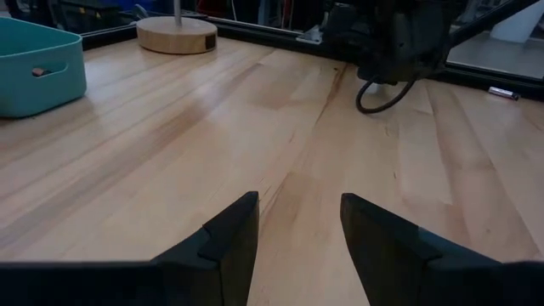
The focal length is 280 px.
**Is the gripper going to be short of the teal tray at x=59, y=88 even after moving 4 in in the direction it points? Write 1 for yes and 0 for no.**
1

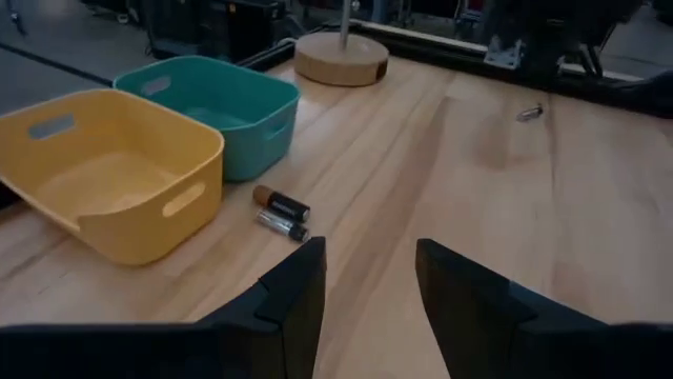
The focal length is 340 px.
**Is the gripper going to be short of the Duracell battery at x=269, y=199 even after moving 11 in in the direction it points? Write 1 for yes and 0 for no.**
0

